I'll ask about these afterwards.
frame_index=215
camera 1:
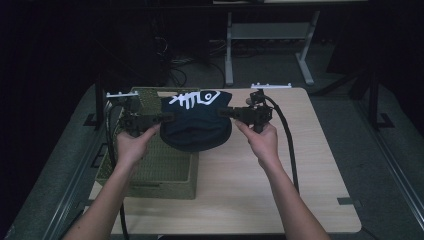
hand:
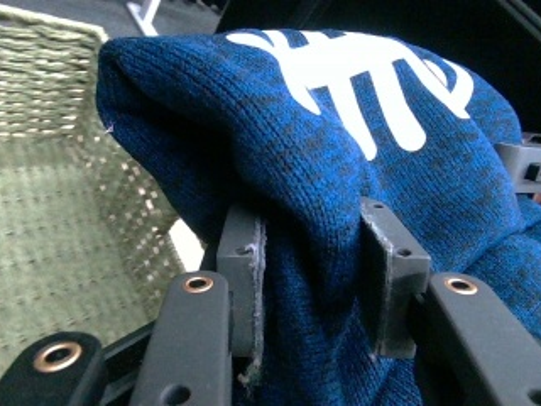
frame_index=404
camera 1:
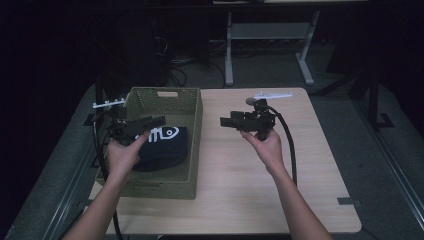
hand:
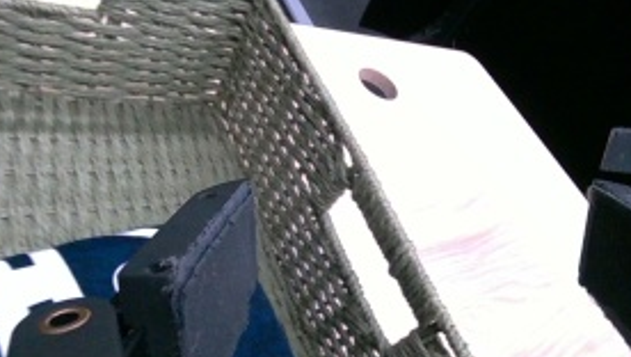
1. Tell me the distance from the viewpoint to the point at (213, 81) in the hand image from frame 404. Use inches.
14.7
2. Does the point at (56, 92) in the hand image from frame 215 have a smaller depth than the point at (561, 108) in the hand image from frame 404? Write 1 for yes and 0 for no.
1
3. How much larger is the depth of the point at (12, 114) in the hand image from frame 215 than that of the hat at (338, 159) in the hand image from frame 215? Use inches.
7.5
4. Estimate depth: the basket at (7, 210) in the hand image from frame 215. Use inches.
10.5
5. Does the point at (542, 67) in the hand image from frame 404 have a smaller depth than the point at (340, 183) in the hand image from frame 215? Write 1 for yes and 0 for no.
0
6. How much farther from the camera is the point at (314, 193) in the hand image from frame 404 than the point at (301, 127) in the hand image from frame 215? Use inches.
7.7
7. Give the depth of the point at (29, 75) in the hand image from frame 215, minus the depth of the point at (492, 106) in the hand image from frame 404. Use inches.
-14.9
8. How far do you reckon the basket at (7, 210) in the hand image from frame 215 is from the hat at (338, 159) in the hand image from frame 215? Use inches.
10.7
